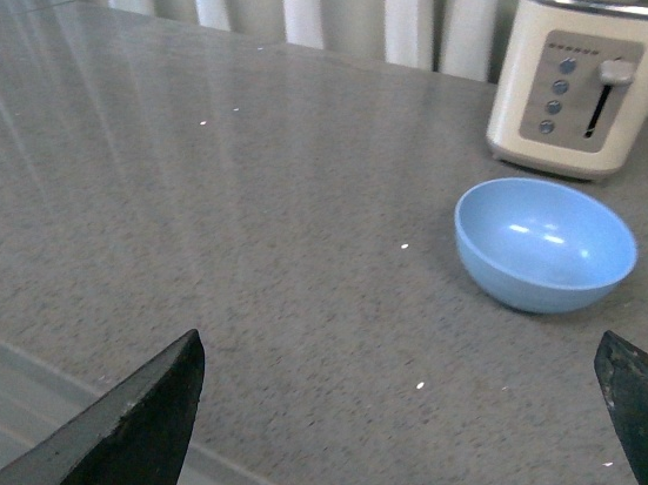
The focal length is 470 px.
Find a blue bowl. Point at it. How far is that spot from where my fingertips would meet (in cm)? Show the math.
Where the fingertips would meet: at (392, 347), depth: about 10.2 cm
Blue bowl: at (543, 247), depth: about 40.8 cm
Forward = object depth - fingertip depth = 40.8 - 10.2 = 30.6 cm
Right of the fingertips: about 15.9 cm
Down from the fingertips: about -2.3 cm
Total distance = sqrt(forward^2 + right^2 + down^2) = sqrt(30.6^2 + 15.9^2 + (-2.3)^2) = 34.6 cm
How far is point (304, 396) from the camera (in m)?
0.301
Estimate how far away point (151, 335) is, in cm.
33.4
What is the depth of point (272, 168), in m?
0.521
